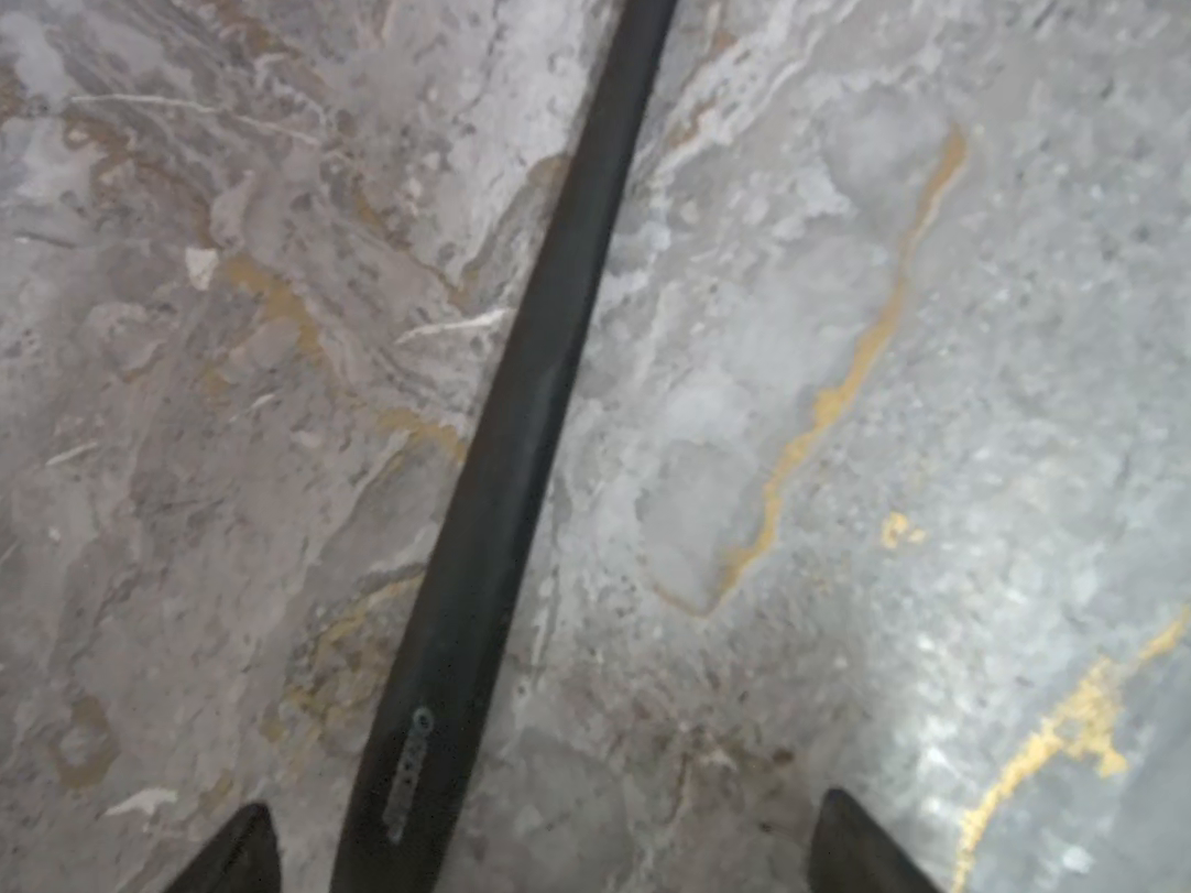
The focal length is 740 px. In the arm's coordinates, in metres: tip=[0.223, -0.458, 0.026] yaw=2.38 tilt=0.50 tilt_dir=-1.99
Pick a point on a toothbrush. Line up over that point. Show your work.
Toothbrush: pixel (571, 279)
Where the gripper would land: (557, 788)
Gap right in the image ≈ 0.003 m
Gap up in the image ≈ 0.066 m
Image right, in the arm's axes = (cos(yaw), sin(yaw)) = (cos(2.38), sin(2.38)) = (-0.724, 0.690)
Image up, in the arm's axes = (-sin(yaw), cos(yaw)) = (-0.690, -0.724)
Move = gap right × image right + gap up × image up = 0.003 × (-0.724, 0.690) + 0.066 × (-0.690, -0.724) = (-0.048, -0.046) m
Goal = tip + move = (0.223, -0.458) + (-0.048, -0.046) = (0.175, -0.504) m
Distance to move = √((-0.048)² + (-0.046)²) = 0.066 m
Lined up already (within 0.02 m)? 0.066 ≥ 0.02, so no
